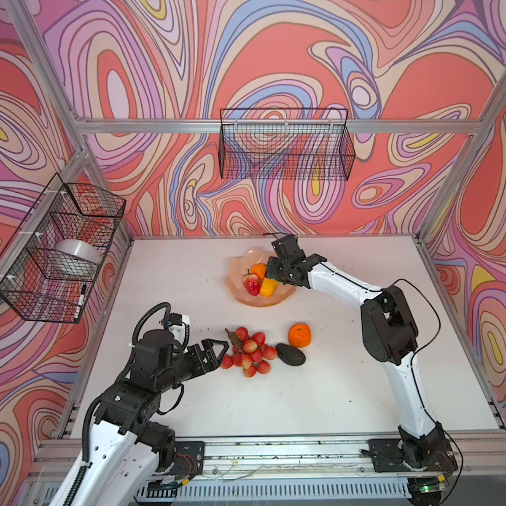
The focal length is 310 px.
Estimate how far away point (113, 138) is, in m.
0.962
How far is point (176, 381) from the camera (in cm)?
61.8
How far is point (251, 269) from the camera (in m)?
1.086
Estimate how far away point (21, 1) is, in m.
0.698
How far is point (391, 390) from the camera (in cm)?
66.4
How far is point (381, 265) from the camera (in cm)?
114.9
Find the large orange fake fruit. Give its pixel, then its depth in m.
(299, 335), 0.897 m
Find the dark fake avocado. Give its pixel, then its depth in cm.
(294, 356), 86.9 cm
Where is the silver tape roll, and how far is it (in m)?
(74, 256), 0.711 m
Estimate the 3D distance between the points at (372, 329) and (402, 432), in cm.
28.3
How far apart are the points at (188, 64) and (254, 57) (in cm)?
17.7
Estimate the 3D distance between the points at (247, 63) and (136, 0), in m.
0.288
